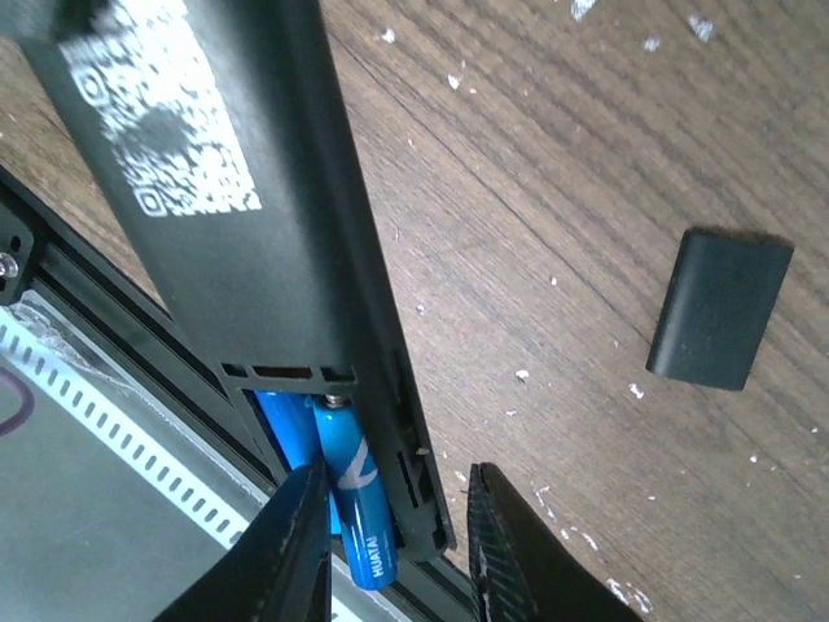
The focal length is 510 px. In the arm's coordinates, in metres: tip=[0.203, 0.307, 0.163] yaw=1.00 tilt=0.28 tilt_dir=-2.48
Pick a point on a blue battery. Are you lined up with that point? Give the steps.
Blue battery: pixel (358, 489)
Where the gripper would land: (421, 490)
Gap right in the picture: about -0.011 m
Gap up in the picture: about 0.002 m
Picture right, in the arm's axes = (cos(yaw), sin(yaw)) = (cos(1.00), sin(1.00)) = (0.540, 0.841)
Picture up, in the arm's axes = (-sin(yaw), cos(yaw)) = (-0.841, 0.540)
Move = gap right * picture right + gap up * picture up = -0.011 * (0.540, 0.841) + 0.002 * (-0.841, 0.540) = (-0.008, -0.008) m
Goal = tip + move = (0.203, 0.307) + (-0.008, -0.008) = (0.195, 0.299) m
Distance to move = sqrt((-0.008)^2 + (-0.008)^2) = 0.011 m
Lined up (within 0.02 m)? 0.011 < 0.02, so yes
